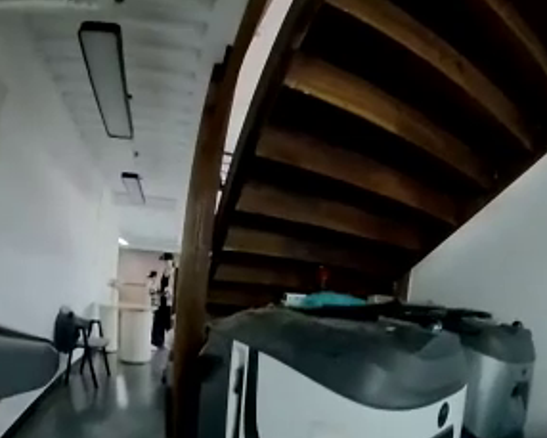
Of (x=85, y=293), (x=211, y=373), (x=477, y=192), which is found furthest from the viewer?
(x=85, y=293)

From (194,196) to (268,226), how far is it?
1.315 ft

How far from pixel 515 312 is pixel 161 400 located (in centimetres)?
276.2

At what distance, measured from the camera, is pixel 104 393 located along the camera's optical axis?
2223mm

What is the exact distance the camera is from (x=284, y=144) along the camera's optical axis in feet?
3.759

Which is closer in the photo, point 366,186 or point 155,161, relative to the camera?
point 366,186

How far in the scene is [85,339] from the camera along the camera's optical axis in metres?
2.531

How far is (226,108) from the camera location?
1.461m

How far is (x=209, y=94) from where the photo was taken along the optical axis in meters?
1.634

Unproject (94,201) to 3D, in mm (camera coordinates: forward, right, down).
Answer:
(3630, -2281, -336)

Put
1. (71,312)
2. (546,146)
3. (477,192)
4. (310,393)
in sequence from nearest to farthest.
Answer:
(310,393) → (546,146) → (477,192) → (71,312)

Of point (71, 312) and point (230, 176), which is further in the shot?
point (71, 312)

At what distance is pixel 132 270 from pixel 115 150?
1889 millimetres

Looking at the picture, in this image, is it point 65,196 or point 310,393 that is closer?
point 310,393

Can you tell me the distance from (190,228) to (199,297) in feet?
1.124

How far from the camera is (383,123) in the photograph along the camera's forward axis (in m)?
1.051

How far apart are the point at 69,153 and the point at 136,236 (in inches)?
73.40

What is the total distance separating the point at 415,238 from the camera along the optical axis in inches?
64.04

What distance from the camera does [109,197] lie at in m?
4.221

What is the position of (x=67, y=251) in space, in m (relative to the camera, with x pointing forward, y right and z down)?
(2.817, -2.163, 0.201)

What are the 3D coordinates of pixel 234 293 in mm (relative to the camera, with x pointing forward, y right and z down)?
(1822, -259, 465)

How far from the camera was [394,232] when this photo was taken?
61.68 inches

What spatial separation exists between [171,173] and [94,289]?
1.818 meters
